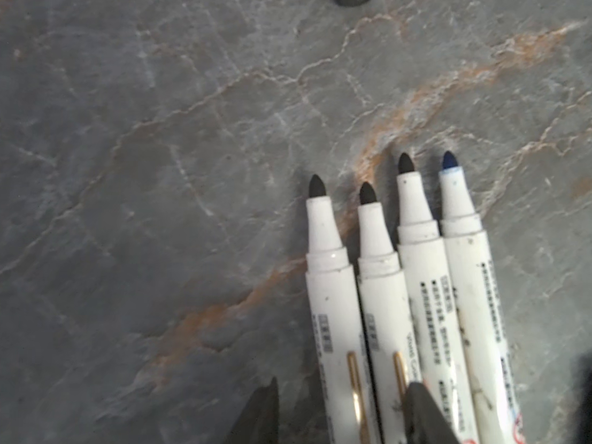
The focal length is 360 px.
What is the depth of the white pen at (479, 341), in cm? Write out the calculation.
Actual size ≈ 1.2 cm
Edge pixels: (464, 344), (505, 337)
Size in the image = √((505 - 464)² + (344 - 337)²) = 42 px
Distance = focal length × actual size / size in the image = 360 × 1.2 / 42 = 10.3 cm
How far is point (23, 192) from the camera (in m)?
0.095
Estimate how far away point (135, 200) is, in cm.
10.0
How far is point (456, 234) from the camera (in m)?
0.107
